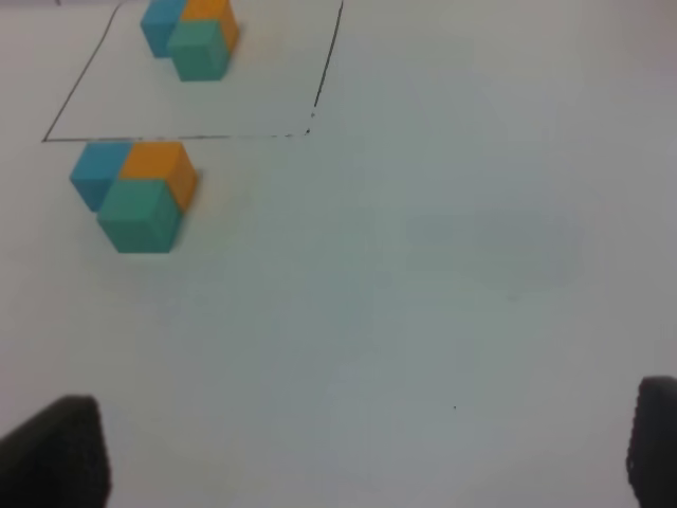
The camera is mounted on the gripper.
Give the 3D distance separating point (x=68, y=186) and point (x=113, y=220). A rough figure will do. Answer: 4 inches
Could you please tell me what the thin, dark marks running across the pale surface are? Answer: Drawn straight lines
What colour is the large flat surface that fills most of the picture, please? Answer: The surface is a pale greyish white.
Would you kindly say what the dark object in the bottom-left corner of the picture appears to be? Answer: It appears to be one of the gripper's fingers.
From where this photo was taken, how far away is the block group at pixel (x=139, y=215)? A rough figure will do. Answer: 18 inches
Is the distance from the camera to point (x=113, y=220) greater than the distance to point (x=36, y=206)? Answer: no
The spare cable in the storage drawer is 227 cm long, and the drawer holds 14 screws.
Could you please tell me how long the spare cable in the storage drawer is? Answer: The spare cable is 227 cm long.
